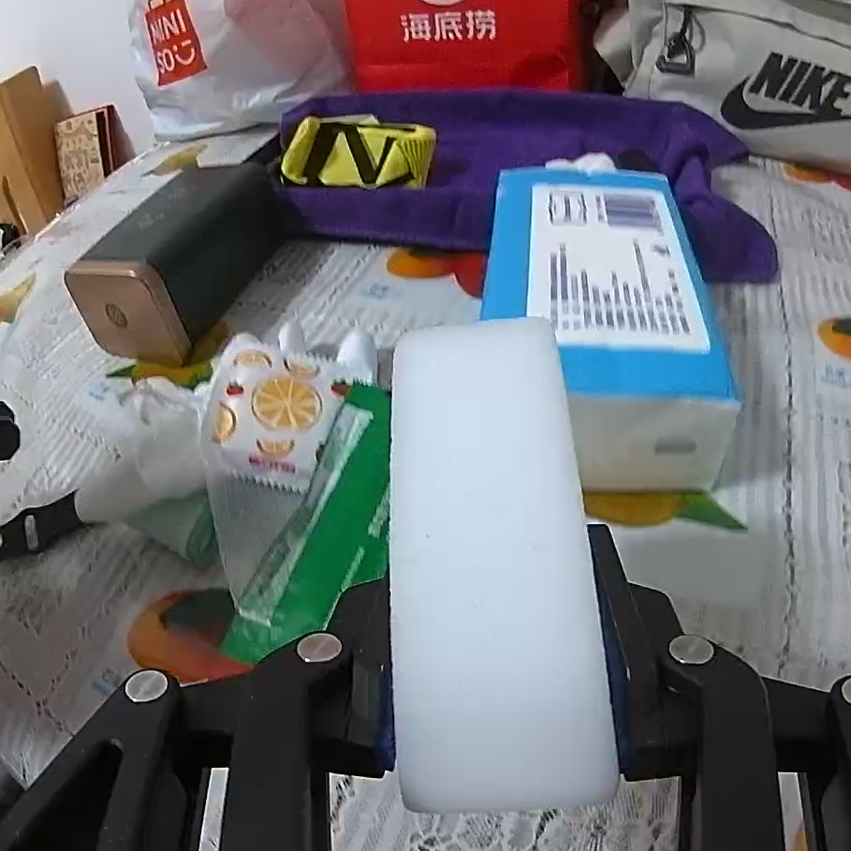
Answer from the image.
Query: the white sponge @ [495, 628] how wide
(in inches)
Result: 1.2 inches
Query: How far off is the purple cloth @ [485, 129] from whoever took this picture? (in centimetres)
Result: Roughly 46.3 centimetres from the viewpoint.
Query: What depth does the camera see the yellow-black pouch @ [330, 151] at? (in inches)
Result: Estimated at 14.9 inches.
